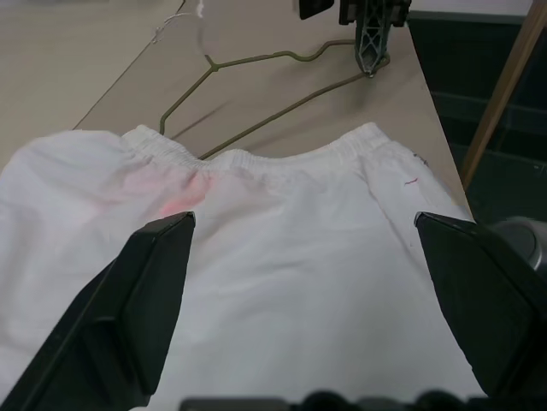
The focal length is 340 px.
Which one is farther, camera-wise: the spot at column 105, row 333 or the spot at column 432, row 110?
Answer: The spot at column 432, row 110
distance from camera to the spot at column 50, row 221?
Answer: 26.0 centimeters
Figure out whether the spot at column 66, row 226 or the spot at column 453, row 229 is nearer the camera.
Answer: The spot at column 453, row 229
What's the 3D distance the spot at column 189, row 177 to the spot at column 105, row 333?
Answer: 22.3 centimeters
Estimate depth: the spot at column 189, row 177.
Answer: 27.5 centimeters
